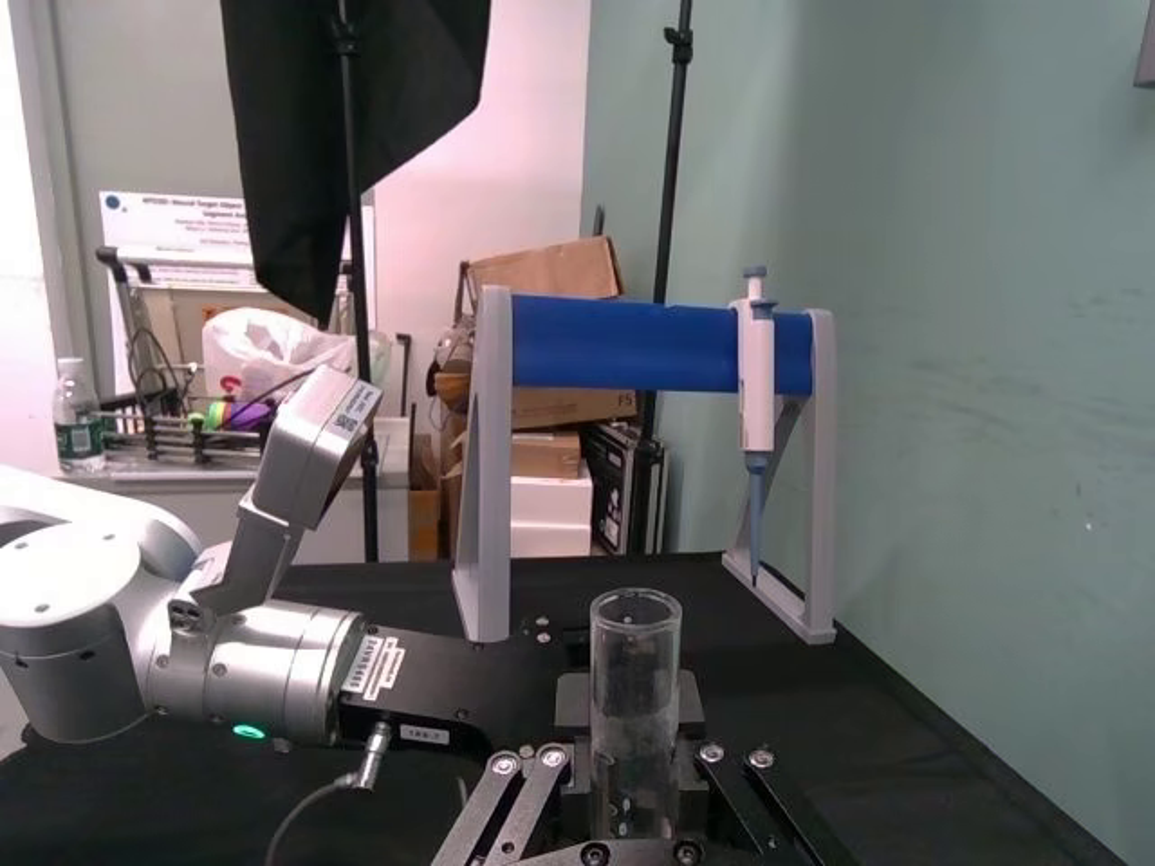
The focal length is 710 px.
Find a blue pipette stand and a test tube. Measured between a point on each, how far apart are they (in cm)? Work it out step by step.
Blue pipette stand: at (641, 341), depth ~ 55.6 cm
Test tube: at (636, 684), depth ~ 14.4 cm
Offset across the image ~ 13.3 cm
Depth offset = 55.6 - 14.4 = 41.2 cm
Straight-line distance = sqrt(offset across the image**2 + depth offset**2) = sqrt(13.3**2 + 41.2**2) = 43.3 cm
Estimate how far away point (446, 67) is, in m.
1.112
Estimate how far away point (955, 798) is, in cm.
42.8
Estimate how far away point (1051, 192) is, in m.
0.741
